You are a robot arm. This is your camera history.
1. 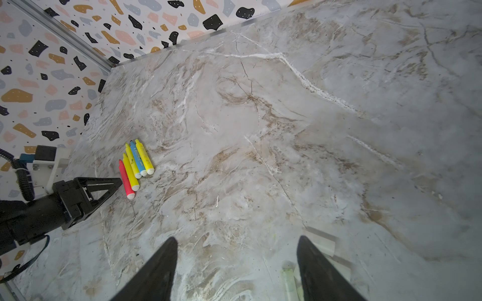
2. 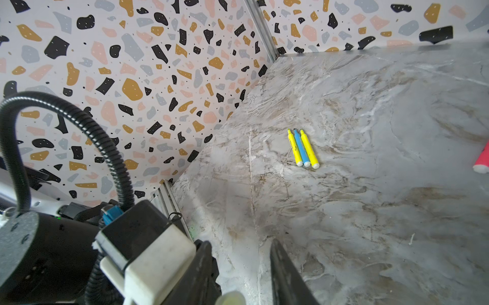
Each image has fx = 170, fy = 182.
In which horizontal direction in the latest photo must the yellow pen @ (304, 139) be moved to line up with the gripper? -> Left
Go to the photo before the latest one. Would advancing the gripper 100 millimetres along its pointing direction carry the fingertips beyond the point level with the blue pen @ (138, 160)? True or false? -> False
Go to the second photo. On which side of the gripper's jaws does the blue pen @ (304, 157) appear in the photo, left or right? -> Right
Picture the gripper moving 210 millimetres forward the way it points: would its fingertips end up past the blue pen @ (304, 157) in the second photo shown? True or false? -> False
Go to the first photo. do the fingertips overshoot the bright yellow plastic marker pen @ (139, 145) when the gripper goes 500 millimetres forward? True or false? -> True
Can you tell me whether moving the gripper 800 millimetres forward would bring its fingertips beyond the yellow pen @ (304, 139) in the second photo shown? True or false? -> True
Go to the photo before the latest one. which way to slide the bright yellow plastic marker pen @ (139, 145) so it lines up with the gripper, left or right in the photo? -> Right
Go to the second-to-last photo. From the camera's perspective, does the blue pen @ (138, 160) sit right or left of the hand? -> Left
